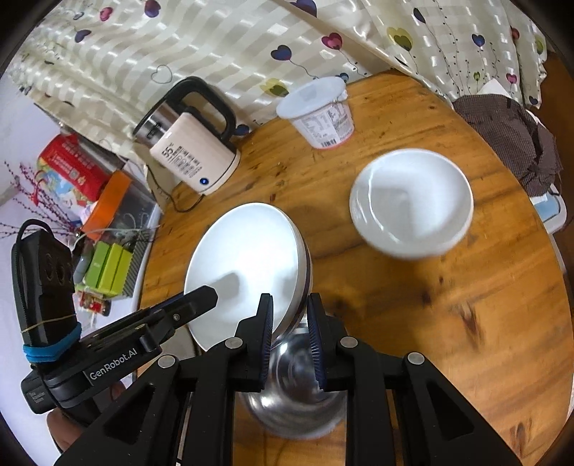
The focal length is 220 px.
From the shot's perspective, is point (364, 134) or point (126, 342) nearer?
point (126, 342)

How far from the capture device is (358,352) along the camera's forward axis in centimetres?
7.2

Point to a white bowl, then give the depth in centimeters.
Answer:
[412, 204], 19.6 centimeters

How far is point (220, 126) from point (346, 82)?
33.2 centimetres

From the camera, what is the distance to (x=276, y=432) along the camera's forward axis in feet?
0.48

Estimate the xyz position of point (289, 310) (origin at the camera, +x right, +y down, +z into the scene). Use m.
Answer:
(0.001, 0.036, 0.113)

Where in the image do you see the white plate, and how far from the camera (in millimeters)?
(247, 265), 183 millimeters

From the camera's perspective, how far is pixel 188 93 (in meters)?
0.33

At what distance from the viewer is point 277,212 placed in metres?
0.15

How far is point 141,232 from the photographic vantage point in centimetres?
59.8

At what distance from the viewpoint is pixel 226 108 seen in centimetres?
37.7

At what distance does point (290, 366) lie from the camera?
210 mm

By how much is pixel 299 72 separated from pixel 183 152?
335mm

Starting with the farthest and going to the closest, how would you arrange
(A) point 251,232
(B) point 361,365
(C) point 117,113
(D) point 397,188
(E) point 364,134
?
(C) point 117,113, (E) point 364,134, (D) point 397,188, (A) point 251,232, (B) point 361,365

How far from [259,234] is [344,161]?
0.20m

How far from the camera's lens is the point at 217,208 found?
0.43 metres

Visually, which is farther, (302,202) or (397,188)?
(302,202)

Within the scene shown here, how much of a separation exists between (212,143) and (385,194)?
0.37m

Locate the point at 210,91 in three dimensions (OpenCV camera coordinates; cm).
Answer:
(-14.9, -29.8, 33.9)
